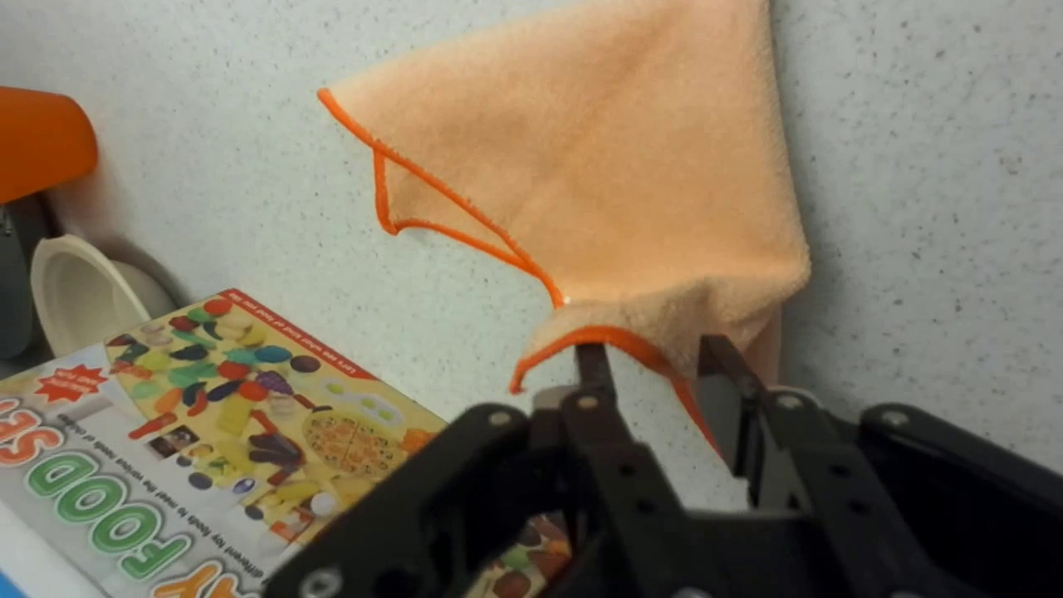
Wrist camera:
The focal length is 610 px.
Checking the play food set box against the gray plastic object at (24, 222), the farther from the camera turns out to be the gray plastic object.
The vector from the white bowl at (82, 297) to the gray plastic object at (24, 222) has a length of 6.3 centimeters.
